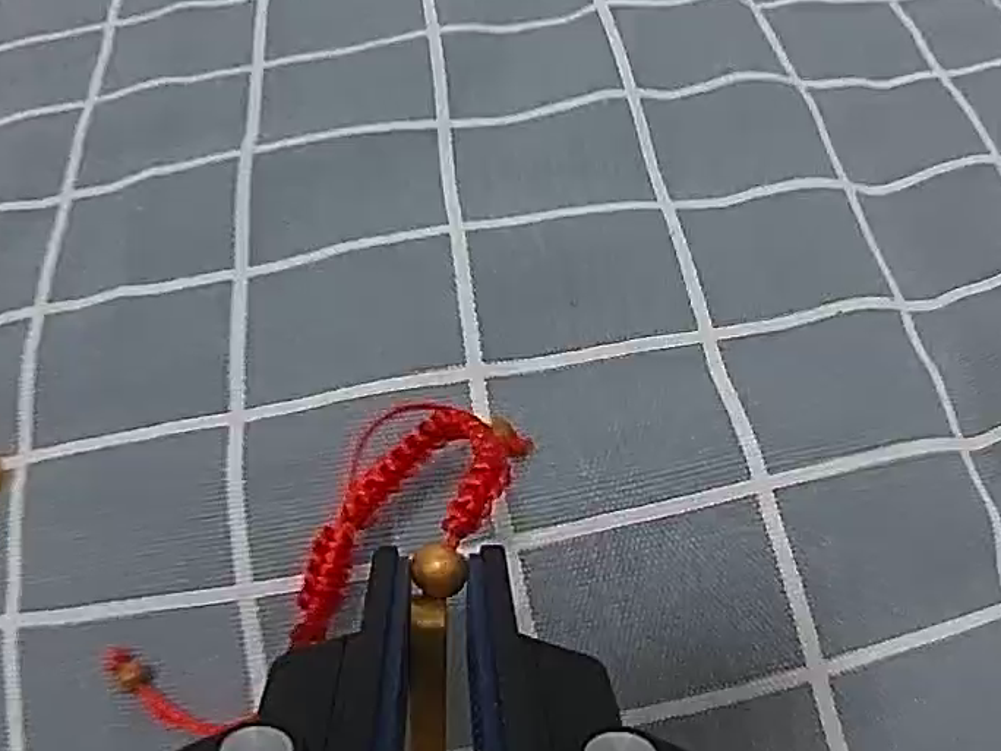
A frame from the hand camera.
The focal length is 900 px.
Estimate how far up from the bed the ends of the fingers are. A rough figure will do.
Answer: I'd estimate 3 centimeters.
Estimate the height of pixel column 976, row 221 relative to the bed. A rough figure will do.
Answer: It's 0 centimeters up.
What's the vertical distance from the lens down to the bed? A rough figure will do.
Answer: It's 16 centimeters up.
